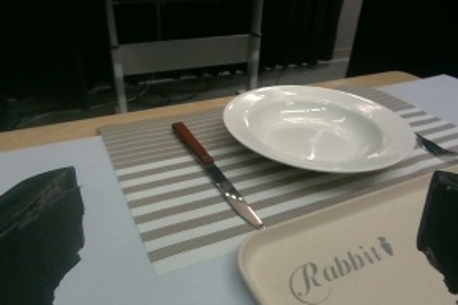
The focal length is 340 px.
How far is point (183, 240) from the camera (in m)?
0.281
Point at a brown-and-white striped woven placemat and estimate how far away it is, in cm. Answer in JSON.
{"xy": [193, 229], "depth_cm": 29.3}
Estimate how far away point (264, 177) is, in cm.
35.7
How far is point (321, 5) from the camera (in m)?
2.391
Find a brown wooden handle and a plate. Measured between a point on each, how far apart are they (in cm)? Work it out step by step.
Brown wooden handle: at (183, 135), depth ≈ 41.1 cm
Plate: at (319, 128), depth ≈ 43.9 cm
Difference in the image plane ≈ 17.1 cm
Depth difference = 43.9 - 41.1 = 2.8 cm
Straight-line distance = sqrt(difference in the image plane^2 + depth difference^2) = sqrt(17.1^2 + 2.8^2) = 17.3 cm
